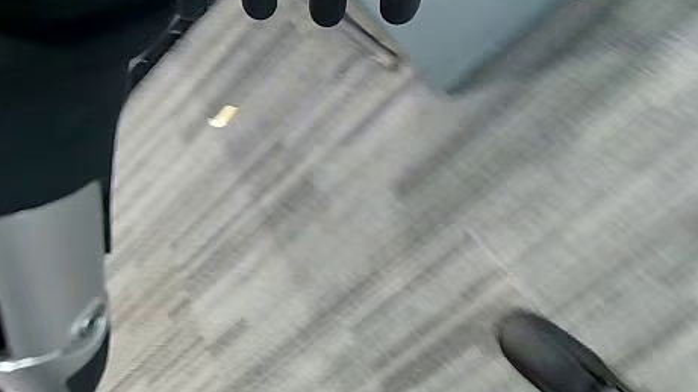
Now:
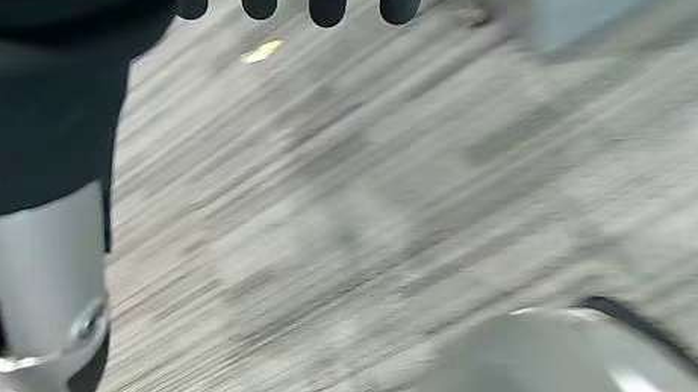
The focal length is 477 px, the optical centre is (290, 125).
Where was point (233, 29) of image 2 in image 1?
[201, 97]
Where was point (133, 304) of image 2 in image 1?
[132, 371]
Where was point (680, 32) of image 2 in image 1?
[559, 54]
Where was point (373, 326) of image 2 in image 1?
[334, 362]
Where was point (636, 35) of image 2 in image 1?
[523, 62]
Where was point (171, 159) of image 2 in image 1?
[155, 228]
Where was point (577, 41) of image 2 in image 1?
[475, 74]
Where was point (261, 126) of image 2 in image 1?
[226, 187]
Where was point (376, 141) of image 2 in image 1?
[322, 187]
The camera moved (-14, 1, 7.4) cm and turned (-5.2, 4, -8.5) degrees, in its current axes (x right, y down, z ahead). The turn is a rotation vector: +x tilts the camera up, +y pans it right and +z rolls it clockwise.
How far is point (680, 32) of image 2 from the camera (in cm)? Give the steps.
Same point in image 1: (559, 54)
Lens distortion: small
Without the rotation = (559, 54) rotated by (5.2, -4, 8.5) degrees = (530, 50)
Disparity in x = 530 - 680 = -150 px
Pixels from centre = 530 - 290 = 240 px
Depth = (focal length * move right - pixels from centre * move ahead) / disparity = (477 * (-14) - 240 * 7.4) / (-150) = (-6678 - 1776) / (-150) = -8454 / (-150) = 56.4 cm
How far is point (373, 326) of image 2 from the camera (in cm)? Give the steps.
Same point in image 1: (334, 362)
Lens distortion: small
Without the rotation = (334, 362) rotated by (5.2, -4, 8.5) degrees = (269, 311)
Disparity in x = 269 - 373 = -104 px
Pixels from centre = 269 - 290 = -21 px
Depth = (focal length * move right - pixels from centre * move ahead) / disparity = (477 * (-14) - (-21) * 7.4) / (-104) = (-6678 - (-155.4)) / (-104) = -6522.6 / (-104) = 62.7 cm
